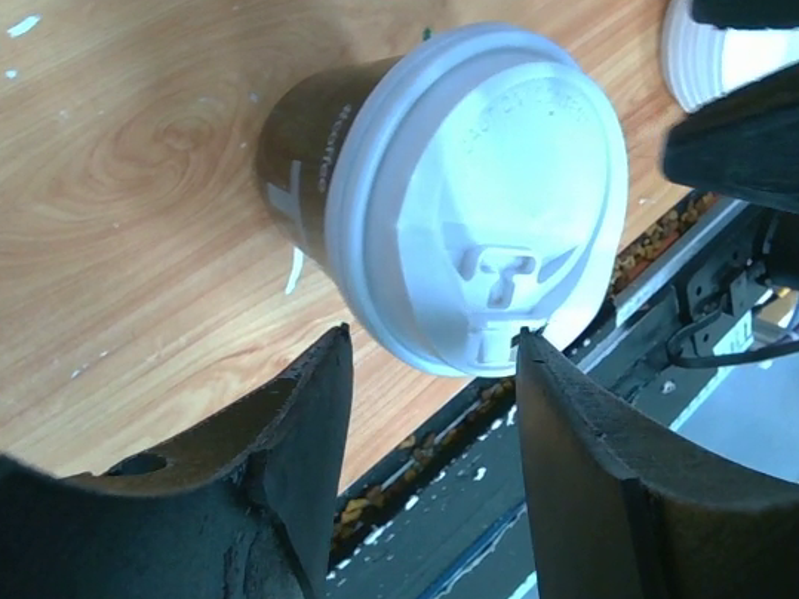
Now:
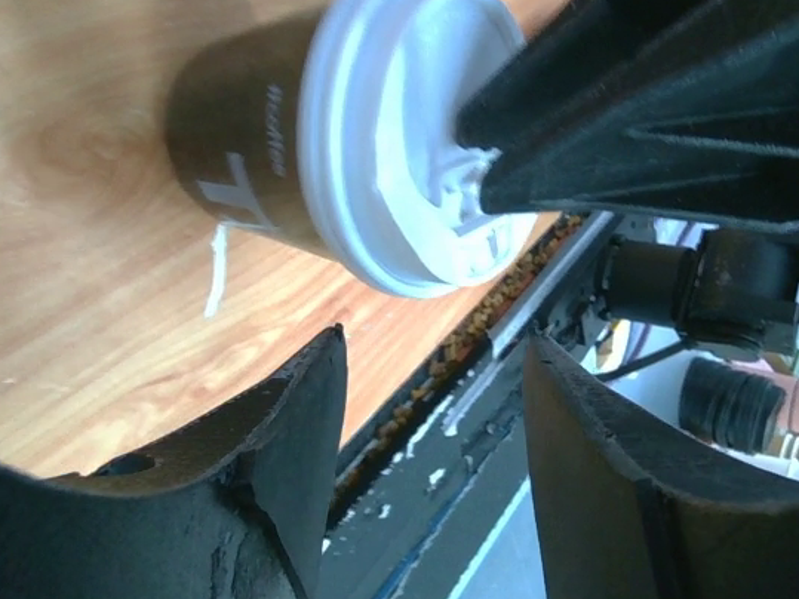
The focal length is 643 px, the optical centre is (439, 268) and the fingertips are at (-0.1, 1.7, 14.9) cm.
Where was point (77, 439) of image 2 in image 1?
[166, 403]
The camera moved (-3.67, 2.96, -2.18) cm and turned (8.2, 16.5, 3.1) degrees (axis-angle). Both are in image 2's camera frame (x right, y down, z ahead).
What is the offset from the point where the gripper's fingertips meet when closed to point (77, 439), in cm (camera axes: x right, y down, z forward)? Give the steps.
Same point in image 1: (166, 403)
Lens distortion: small
Corrected for the turn = (166, 403) rotated by (-8.2, -16.5, -3.1) degrees = (-100, 565)
Shift in x = -100 - 77 = -177 px
Pixels from centre = -100 - 439 = -539 px
Depth = (focal length · move right - pixels from centre · move ahead) / shift = (643 · (-3.67) - (-539) · (-2.18)) / (-177) = (-2359.81 - 1175.02) / (-177) = -3534.83 / (-177) = 20.0 cm
Right of the camera ≈ -11.4 cm
Down from the camera ≈ 5.4 cm
Offset = (right, down, depth) - fingertips = (-11.4, 5.4, 20.0) - (-0.1, 1.7, 14.9) = (-11.3, 3.7, 5.1) cm
If I closed now, would that point be between the fingertips? no
